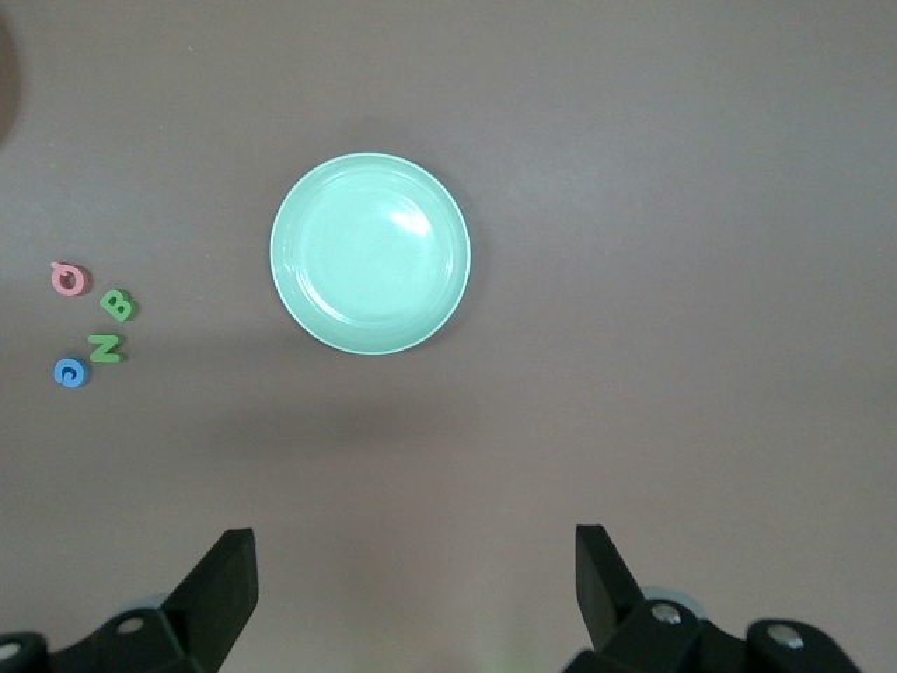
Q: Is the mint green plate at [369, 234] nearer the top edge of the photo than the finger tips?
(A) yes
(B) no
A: A
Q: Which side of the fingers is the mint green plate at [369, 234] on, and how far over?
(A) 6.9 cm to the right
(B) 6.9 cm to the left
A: B
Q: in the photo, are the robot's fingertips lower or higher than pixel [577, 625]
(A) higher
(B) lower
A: A
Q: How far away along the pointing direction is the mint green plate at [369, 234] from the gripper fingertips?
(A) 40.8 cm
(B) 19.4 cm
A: A
